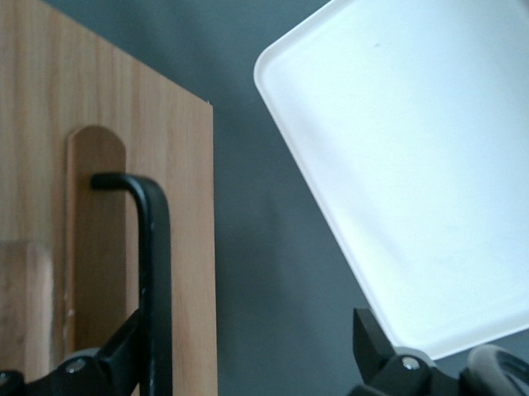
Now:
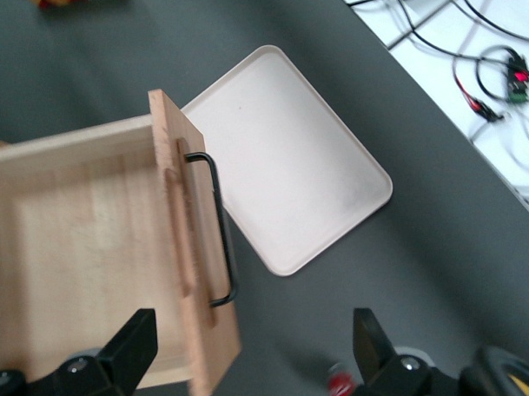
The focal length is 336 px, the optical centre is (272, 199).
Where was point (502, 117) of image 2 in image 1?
out of view
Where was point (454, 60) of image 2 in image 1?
out of view
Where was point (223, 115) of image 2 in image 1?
[344, 57]
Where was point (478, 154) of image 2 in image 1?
out of view
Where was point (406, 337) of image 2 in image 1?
out of view
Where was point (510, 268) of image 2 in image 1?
out of view
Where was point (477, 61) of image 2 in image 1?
out of view
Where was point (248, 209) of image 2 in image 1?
[363, 229]
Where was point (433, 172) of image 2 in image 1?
out of view
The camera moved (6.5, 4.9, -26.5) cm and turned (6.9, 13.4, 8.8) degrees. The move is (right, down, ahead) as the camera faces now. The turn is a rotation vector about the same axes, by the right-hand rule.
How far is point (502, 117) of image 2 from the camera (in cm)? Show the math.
Same point in image 1: out of view, so can't triangulate
Depth ≈ 60.5 cm
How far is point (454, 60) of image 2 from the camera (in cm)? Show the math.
Same point in image 1: out of view, so can't triangulate
Depth ≈ 63.0 cm
